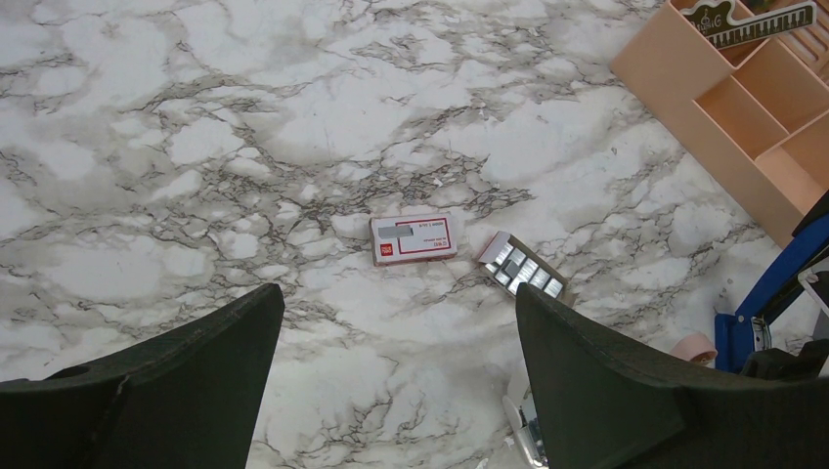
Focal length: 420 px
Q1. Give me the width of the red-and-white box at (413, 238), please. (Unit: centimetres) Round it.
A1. About 4 centimetres

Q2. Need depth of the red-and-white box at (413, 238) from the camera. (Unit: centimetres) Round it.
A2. About 35 centimetres

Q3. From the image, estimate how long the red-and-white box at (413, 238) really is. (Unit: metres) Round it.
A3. About 0.07 metres

